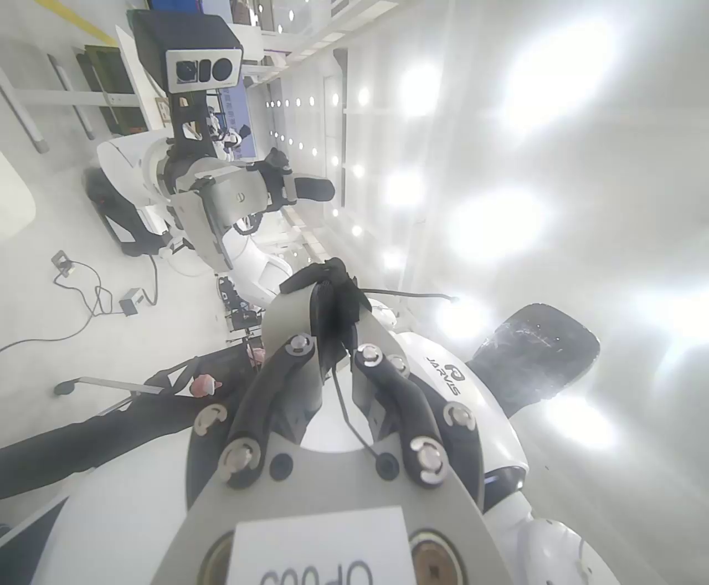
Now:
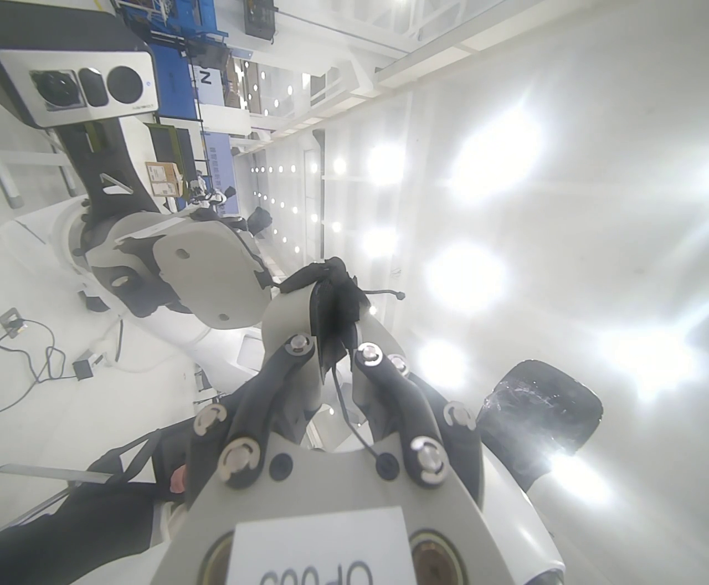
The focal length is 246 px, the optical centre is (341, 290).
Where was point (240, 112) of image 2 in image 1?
[251, 30]
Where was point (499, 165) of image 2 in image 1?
[556, 87]
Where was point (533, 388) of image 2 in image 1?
[535, 330]
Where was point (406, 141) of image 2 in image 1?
[444, 61]
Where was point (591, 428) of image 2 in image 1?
[584, 366]
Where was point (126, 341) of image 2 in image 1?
[162, 284]
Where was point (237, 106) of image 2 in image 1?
[247, 22]
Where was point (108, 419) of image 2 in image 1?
[155, 349]
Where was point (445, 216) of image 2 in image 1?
[481, 155]
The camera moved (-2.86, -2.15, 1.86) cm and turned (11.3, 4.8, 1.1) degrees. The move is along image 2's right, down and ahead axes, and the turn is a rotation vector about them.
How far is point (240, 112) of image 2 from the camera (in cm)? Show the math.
In image 1: (251, 30)
Lens distortion: small
With the camera's turn undone = (251, 30) rotated by (-11.3, -4.8, -1.1) degrees = (240, 112)
Shift in x = 240 - 240 = 0 px, too small to triangulate
Estimated depth ≈ 549.5 cm
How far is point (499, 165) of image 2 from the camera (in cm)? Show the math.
In image 1: (556, 87)
Lens distortion: small
With the camera's turn undone = (556, 87) rotated by (-11.3, -4.8, -1.1) degrees = (497, 164)
Shift in x = 497 - 499 = -2 px, too small to triangulate
Estimated depth ≈ 329.9 cm
